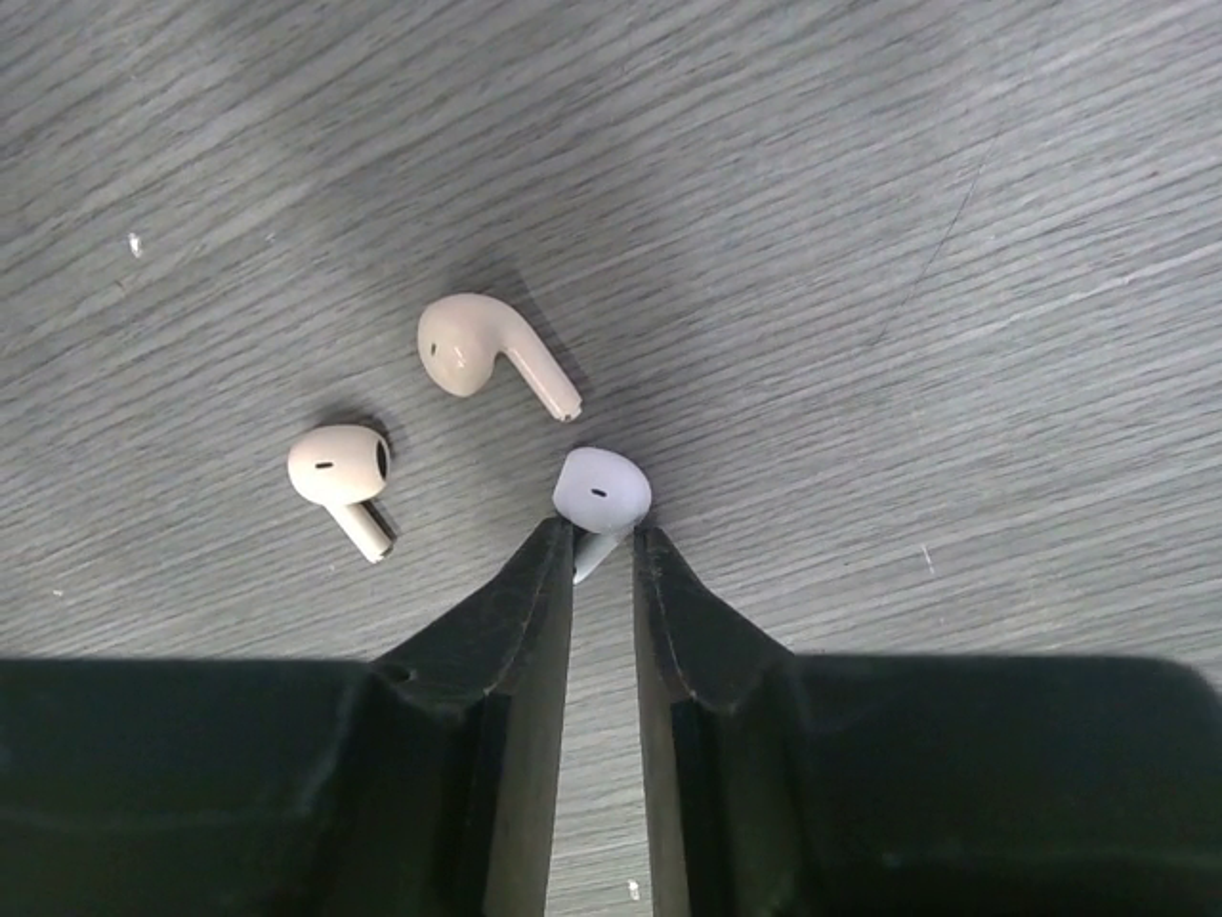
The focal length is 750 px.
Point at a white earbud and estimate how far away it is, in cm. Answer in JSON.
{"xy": [464, 329], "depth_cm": 12.3}
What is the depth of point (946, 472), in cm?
13.9
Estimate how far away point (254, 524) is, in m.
0.159
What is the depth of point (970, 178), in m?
0.116
